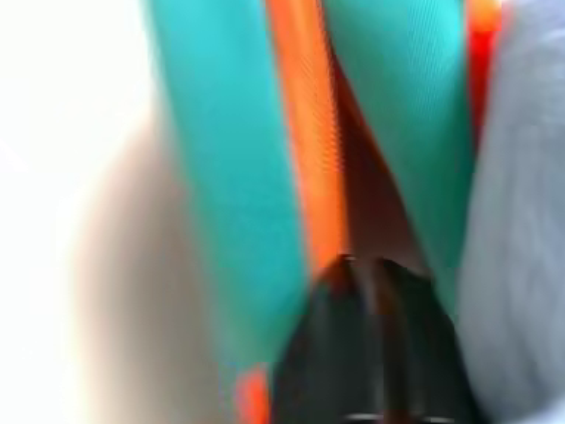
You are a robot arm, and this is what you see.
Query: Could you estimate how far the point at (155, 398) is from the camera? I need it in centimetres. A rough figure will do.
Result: 28 cm
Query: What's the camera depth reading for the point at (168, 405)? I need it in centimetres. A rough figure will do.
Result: 28 cm
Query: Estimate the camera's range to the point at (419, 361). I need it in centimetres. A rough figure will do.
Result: 9 cm
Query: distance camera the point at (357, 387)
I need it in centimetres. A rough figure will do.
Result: 8 cm
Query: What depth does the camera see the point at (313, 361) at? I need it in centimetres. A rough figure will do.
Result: 9 cm
